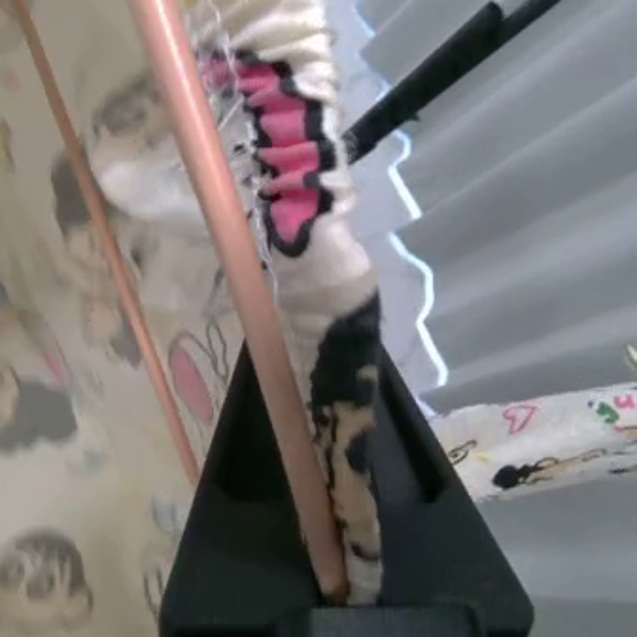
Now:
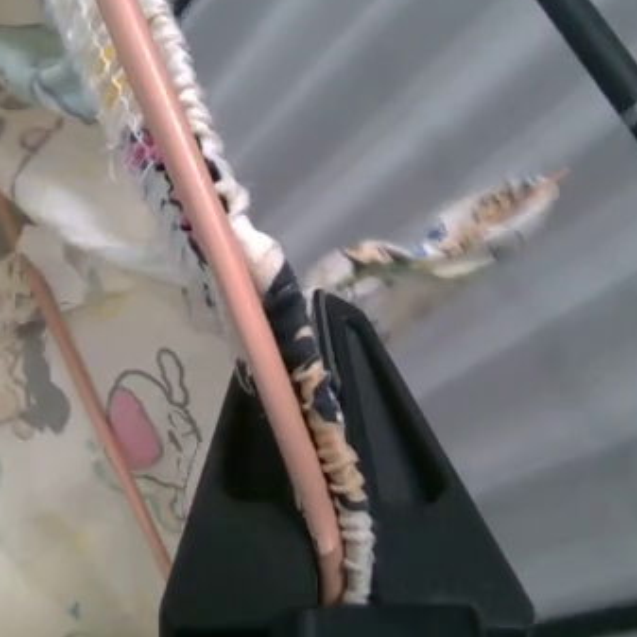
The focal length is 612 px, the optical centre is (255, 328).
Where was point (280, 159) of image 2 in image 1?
[602, 153]
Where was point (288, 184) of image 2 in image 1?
[603, 184]
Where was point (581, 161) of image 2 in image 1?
out of view
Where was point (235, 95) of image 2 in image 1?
[564, 69]
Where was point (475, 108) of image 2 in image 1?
out of view
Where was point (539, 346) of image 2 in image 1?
out of view
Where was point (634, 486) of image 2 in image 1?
out of view
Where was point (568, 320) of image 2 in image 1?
out of view
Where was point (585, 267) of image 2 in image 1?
out of view
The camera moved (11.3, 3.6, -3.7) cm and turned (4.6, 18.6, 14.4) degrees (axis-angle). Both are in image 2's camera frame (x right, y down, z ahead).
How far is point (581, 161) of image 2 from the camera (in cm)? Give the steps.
Match in image 1: out of view, so can't triangulate
Estimated depth ≈ 93.6 cm
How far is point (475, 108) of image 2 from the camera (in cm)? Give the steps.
Match in image 1: out of view, so can't triangulate
Estimated depth ≈ 104.0 cm
